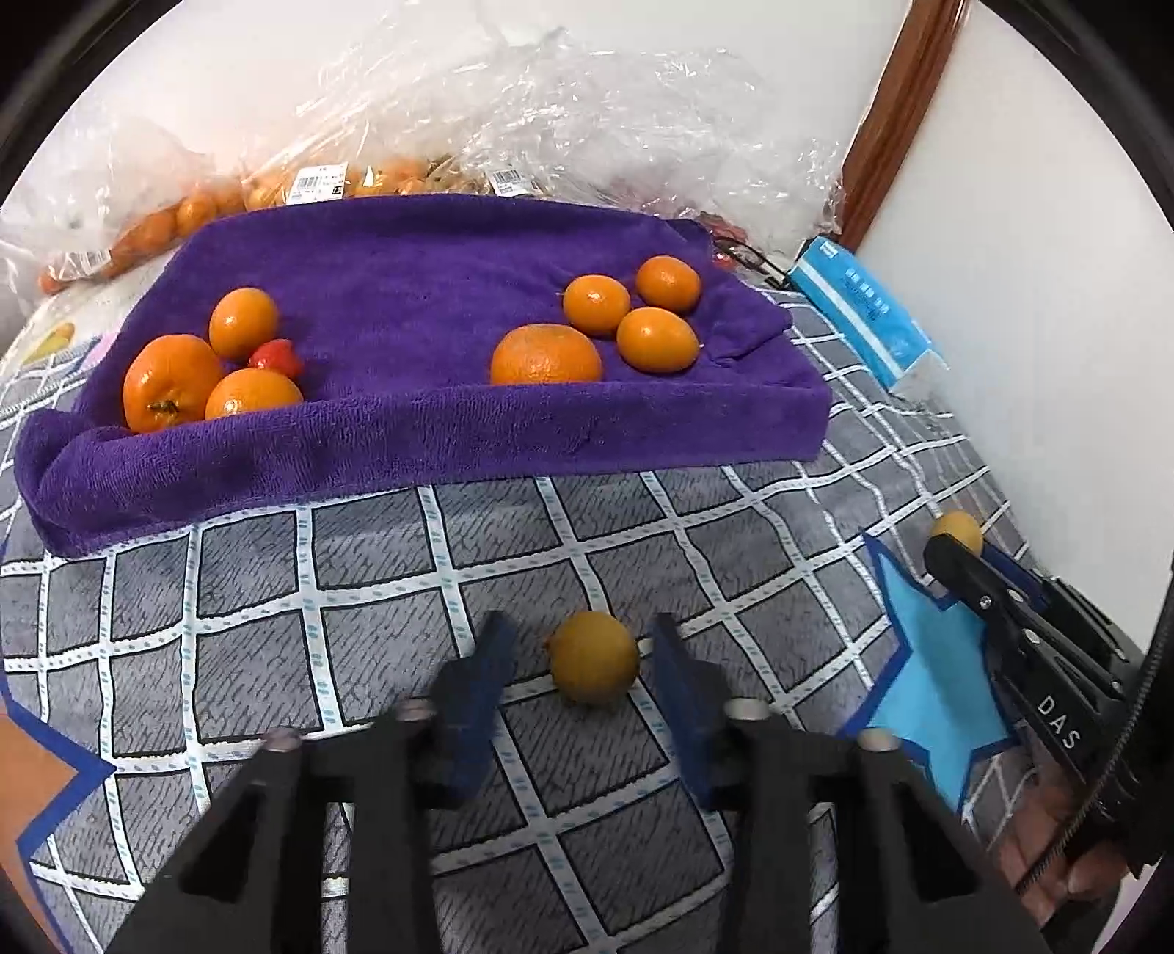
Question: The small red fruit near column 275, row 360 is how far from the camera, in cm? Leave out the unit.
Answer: 13.1

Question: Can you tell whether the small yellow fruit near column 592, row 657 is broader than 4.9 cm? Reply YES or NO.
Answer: NO

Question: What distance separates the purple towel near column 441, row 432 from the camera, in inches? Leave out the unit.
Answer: 5.0

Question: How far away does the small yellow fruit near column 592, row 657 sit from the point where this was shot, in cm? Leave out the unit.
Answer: 11.0

